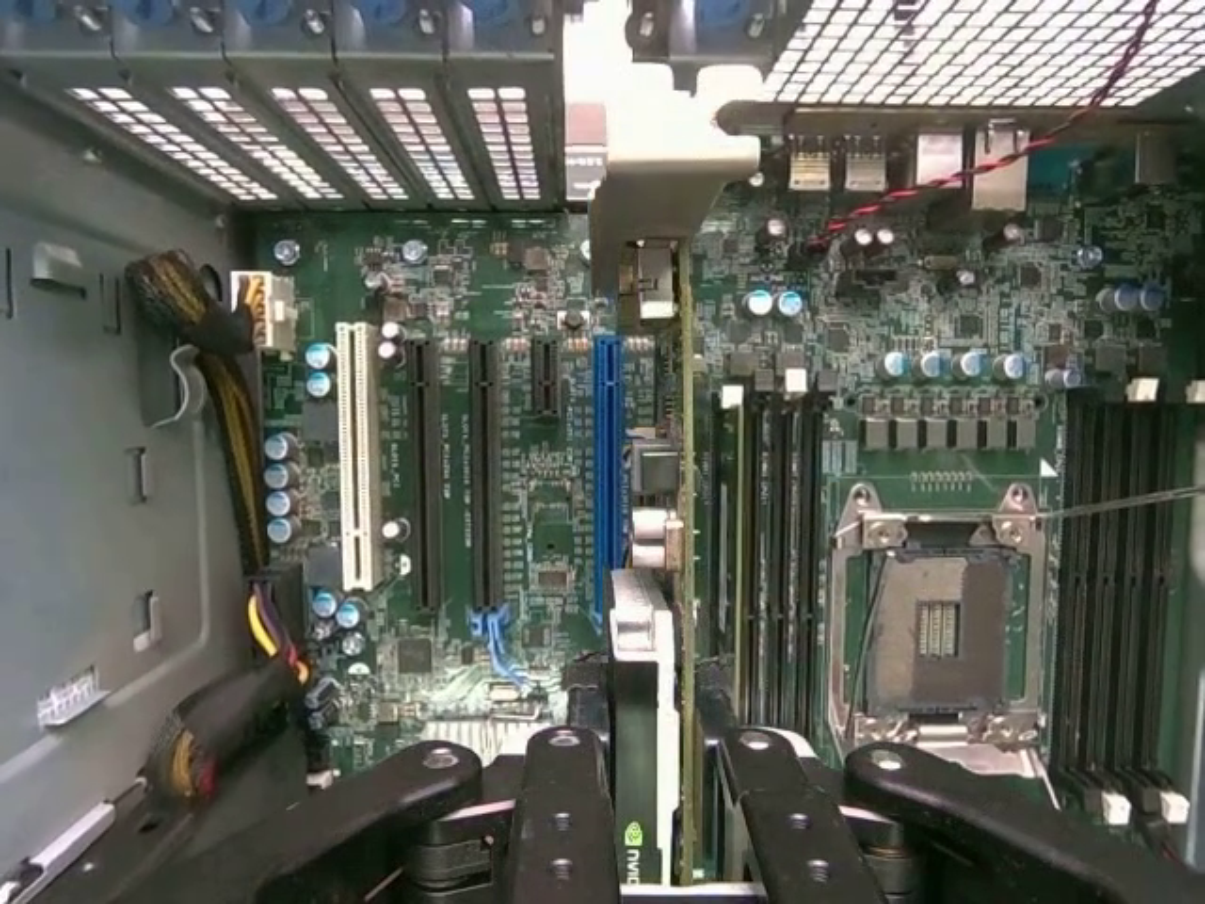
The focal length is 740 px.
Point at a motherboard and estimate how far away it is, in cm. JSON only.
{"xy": [475, 437], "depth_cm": 24.5}
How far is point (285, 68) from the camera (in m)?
0.14
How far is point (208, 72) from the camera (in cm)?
14.1
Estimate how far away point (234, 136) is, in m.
0.17
